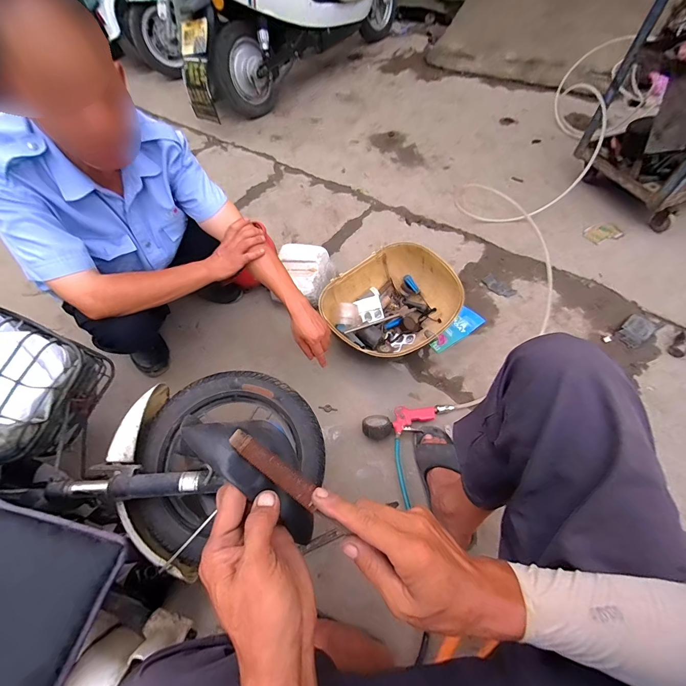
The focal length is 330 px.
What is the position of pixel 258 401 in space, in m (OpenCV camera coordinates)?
(-0.179, 0.123, 0.707)

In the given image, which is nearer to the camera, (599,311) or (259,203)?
(599,311)

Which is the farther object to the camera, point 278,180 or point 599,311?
point 278,180

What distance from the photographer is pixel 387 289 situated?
109.7 cm

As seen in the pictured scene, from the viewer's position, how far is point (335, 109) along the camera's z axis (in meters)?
1.812

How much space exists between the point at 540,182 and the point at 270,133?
1281 mm

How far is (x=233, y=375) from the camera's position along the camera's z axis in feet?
2.299

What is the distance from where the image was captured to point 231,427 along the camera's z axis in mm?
326

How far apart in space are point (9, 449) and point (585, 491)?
0.839m

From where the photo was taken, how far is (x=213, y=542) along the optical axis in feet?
0.885

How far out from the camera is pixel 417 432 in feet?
2.764

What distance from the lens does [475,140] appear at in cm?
151.4

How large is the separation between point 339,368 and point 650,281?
40.34 inches

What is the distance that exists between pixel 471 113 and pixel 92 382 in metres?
1.925

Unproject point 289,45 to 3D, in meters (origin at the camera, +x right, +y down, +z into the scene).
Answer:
(-0.264, -1.471, 1.653)

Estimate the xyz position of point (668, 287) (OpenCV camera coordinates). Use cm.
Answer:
(101.2, -17.4, 104.0)

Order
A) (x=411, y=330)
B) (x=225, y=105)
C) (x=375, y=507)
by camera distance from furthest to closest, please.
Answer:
(x=225, y=105)
(x=411, y=330)
(x=375, y=507)

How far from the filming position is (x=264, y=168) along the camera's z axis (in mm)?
1545

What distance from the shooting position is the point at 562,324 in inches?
41.66

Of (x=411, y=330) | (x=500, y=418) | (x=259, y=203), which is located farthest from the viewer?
(x=259, y=203)

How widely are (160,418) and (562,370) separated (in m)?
0.682

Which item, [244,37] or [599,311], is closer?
[599,311]

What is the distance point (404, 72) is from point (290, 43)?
0.628 m
